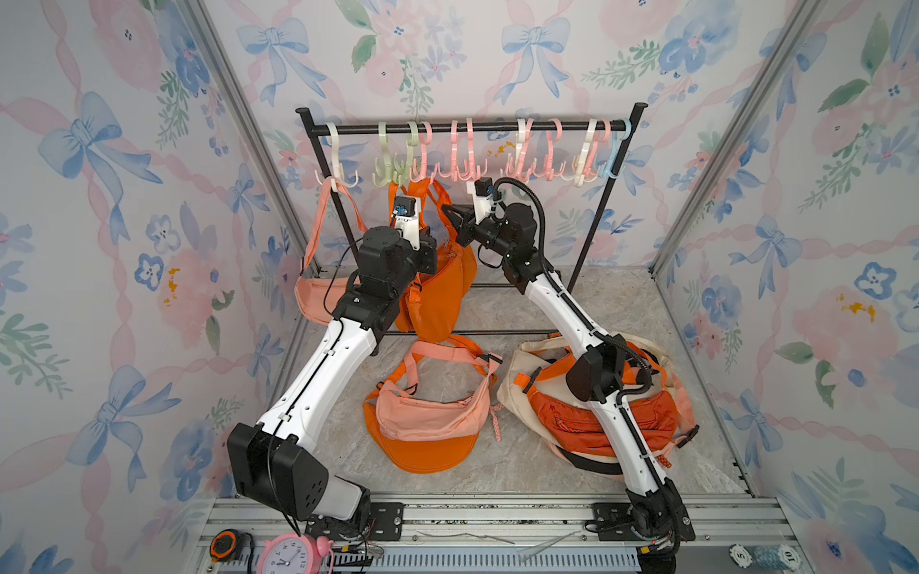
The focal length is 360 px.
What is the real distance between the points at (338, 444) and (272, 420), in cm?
48.4
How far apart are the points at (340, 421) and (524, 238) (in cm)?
63.6
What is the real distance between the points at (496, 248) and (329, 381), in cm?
45.6
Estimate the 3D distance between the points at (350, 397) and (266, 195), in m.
0.606
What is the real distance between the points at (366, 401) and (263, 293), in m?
0.410
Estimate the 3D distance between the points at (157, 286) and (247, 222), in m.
0.342
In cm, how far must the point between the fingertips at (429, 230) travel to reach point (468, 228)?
8.4
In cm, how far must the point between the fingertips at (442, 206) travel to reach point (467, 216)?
8.5
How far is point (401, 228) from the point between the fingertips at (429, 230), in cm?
13.1
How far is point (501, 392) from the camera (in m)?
0.839
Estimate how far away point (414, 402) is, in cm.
89.3
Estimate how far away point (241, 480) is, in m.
0.432
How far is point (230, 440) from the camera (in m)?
0.414
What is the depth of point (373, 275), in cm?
54.8
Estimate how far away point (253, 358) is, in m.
0.928
